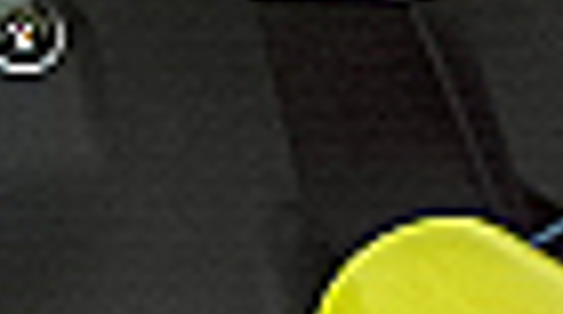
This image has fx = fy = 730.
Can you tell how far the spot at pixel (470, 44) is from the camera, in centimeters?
approx. 62.1 cm
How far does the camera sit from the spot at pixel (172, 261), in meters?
approx. 0.443 m
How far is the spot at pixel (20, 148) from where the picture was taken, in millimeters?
approx. 439 mm
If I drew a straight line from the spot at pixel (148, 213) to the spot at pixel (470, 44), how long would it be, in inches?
approx. 12.6 in
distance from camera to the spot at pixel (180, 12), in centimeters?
approx. 51.3 cm
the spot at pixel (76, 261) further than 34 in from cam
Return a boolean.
false
